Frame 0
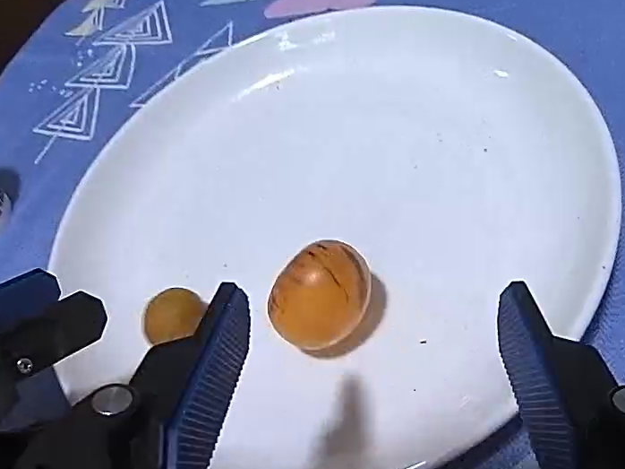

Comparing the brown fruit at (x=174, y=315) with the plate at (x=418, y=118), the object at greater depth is the plate.
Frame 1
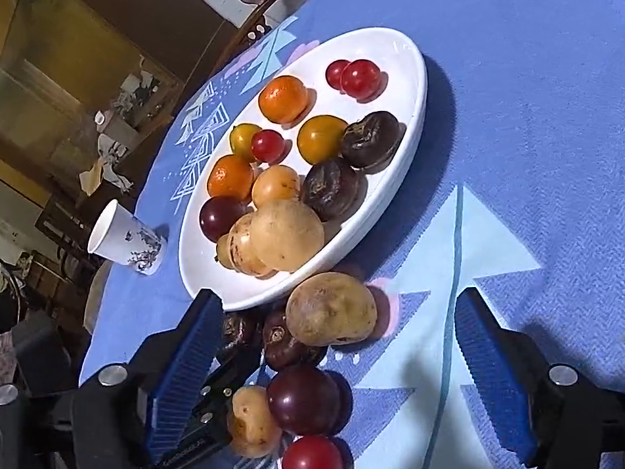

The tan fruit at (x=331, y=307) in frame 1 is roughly 4.6 centimeters across.
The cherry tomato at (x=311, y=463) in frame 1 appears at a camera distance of 16.0 centimeters.
